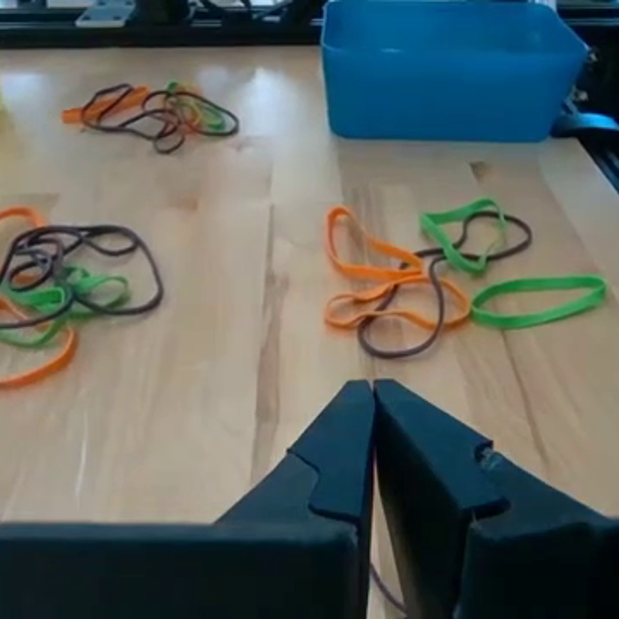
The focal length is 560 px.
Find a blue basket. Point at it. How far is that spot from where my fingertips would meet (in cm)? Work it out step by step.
Where the fingertips would meet: pixel (367, 412), depth: about 11.0 cm
Blue basket: pixel (454, 71), depth: about 38.1 cm
Ahead = object depth - fingertip depth = 38.1 - 11.0 = 27.1 cm
Right of the fingertips: about 8.5 cm
Down from the fingertips: about -18.6 cm
Straight-line distance = sqrt(ahead^2 + right^2 + down^2) = sqrt(27.1^2 + 8.5^2 + (-18.6)^2) = 34.0 cm
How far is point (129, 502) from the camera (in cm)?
21.2
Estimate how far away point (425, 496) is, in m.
0.069
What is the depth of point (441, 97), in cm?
39.6
